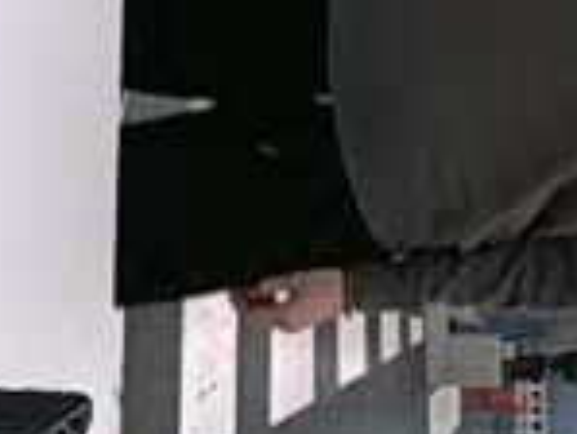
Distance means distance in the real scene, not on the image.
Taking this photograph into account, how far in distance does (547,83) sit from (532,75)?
0.66 inches

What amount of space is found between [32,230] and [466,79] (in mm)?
456

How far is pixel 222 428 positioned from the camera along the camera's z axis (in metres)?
2.738

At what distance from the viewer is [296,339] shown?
3452 mm

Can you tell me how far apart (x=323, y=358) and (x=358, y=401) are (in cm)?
67.6

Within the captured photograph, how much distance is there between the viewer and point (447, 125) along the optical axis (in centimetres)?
82.5

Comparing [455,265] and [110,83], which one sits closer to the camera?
[110,83]

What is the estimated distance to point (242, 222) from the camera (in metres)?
0.946

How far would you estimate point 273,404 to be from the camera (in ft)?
10.444

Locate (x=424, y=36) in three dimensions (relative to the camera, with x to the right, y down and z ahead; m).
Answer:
(0.136, -0.180, 0.821)

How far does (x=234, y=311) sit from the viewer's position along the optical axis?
111.11 inches

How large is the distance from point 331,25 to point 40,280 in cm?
45.5

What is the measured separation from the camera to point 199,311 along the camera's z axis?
256.4 centimetres

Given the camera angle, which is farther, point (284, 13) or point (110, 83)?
point (284, 13)

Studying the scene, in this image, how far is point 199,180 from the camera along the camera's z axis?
948 mm

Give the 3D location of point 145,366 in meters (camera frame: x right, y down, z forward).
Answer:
(-0.356, 0.377, 2.258)

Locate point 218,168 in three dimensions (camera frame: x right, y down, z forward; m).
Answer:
(-0.074, -0.055, 0.945)

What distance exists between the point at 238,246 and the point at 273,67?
0.202 meters

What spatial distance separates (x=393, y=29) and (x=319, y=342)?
9.784 ft

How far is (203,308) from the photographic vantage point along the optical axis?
2605mm
